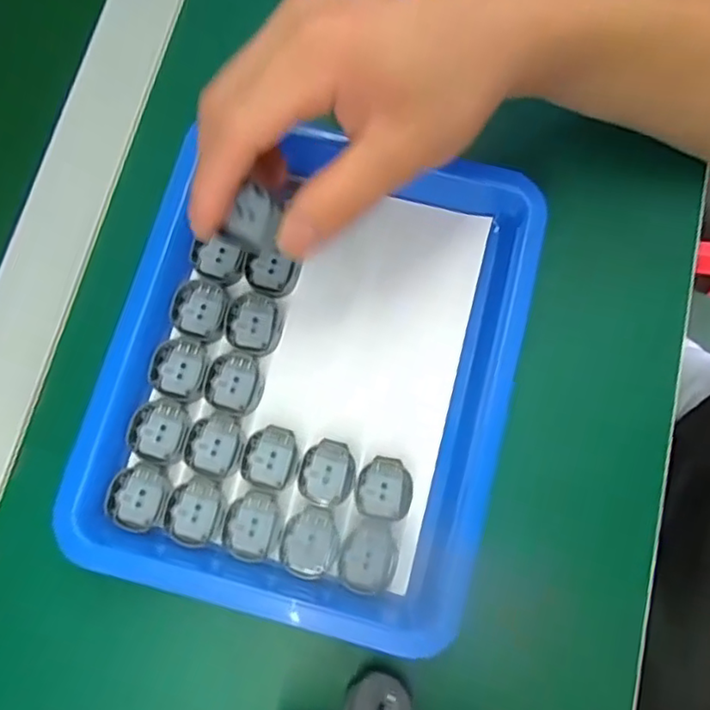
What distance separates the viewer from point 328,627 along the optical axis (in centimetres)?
24.4

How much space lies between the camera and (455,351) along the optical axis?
30.6 cm

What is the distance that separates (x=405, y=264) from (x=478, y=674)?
0.204 metres

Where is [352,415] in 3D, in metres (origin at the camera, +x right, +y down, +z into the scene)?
(-0.001, 0.029, 0.295)

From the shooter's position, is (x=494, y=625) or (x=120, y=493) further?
(x=494, y=625)

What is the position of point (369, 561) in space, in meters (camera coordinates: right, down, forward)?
(0.006, 0.090, 0.265)

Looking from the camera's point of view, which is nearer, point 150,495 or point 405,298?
point 150,495

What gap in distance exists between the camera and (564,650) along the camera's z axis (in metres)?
0.304

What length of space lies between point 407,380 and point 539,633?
14.5cm

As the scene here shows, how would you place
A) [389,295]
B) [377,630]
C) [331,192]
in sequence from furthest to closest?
[389,295] > [377,630] > [331,192]

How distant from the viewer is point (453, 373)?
0.305 m

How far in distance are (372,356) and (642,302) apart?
0.515 feet

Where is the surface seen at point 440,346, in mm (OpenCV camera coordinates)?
(43, -4, 306)

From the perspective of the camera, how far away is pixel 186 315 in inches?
11.29

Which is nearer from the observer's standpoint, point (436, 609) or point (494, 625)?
point (436, 609)

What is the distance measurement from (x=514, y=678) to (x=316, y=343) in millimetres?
190

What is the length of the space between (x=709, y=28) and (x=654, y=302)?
0.137 m

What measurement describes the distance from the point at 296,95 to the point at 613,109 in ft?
0.494

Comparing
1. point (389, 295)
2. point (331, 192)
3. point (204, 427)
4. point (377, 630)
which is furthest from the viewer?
point (389, 295)

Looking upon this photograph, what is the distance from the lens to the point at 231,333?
284 millimetres

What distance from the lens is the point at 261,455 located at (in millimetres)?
274

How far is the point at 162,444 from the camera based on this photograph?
273 millimetres

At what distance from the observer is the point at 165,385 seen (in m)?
0.279
